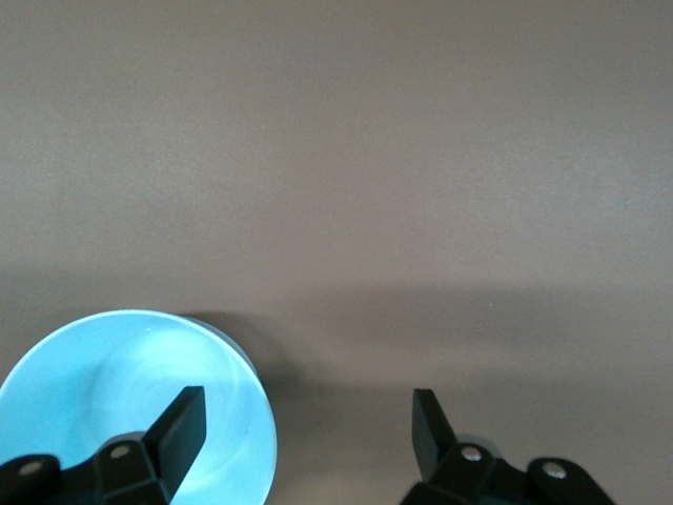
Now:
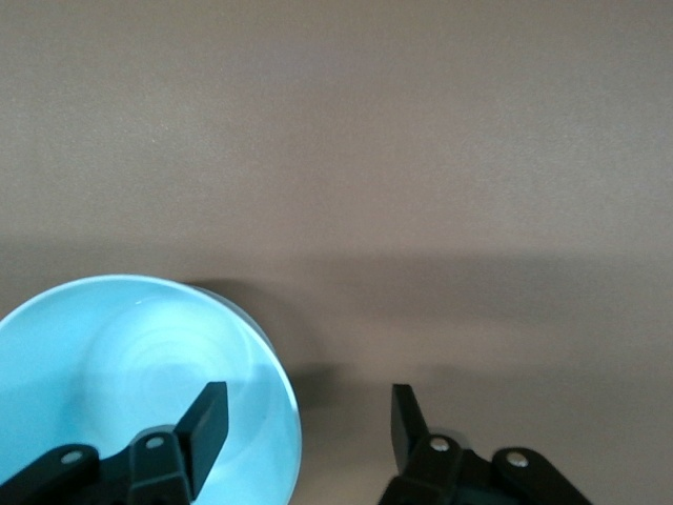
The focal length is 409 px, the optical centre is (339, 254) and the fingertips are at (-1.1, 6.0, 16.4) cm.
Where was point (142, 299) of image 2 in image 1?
[143, 329]
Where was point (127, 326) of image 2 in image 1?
[129, 353]
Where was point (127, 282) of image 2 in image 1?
[131, 316]
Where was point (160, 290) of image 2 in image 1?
[159, 322]
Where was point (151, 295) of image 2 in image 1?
[152, 326]
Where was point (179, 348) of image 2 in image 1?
[175, 371]
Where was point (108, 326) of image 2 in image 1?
[114, 353]
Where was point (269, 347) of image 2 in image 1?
[252, 370]
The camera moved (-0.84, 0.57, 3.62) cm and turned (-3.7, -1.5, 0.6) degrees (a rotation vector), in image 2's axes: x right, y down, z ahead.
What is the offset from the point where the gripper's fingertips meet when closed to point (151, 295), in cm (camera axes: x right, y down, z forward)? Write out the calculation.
Same point in image 1: (152, 326)
Lens distortion: small
With the camera's turn undone = (152, 326) rotated by (3.7, 1.5, -0.6) degrees = (167, 300)
Parallax in x = 167 - 151 = 16 px
Pixels from centre = 167 - 339 = -172 px
Depth = (focal length * move right - pixels from centre * move ahead) / parallax = (409 * (-0.84) - (-172) * 3.62) / 16 = (-343.56 - (-622.64)) / 16 = 279.08 / 16 = 17.4 cm
Right of the camera = (x - centre x) * depth / focal length = (151 - 339) * 17.4 / 409 = -8.0 cm
Down from the camera = (y - centre y) * depth / focal length = (295 - 254) * 17.4 / 409 = 1.7 cm
Offset = (right, down, depth) - fingertips = (-8.0, 1.7, 17.4) - (-1.1, 6.0, 16.4) = (-6.9, -4.3, 1.0) cm
Would the fingertips close on that exact spot? no
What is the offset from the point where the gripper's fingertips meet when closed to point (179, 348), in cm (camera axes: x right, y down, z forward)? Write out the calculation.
Same point in image 1: (175, 371)
Lens distortion: small, but the point shifts too little to triangulate reliably
Depth ≈ 17.5 cm
Right of the camera = (x - centre x) * depth / focal length = (179 - 339) * 17.5 / 409 = -6.8 cm
Down from the camera = (y - centre y) * depth / focal length = (348 - 254) * 17.5 / 409 = 4.0 cm
Offset = (right, down, depth) - fingertips = (-6.8, 4.0, 17.5) - (-1.1, 6.0, 16.4) = (-5.7, -2.0, 1.1) cm
Would the fingertips close on that exact spot? no
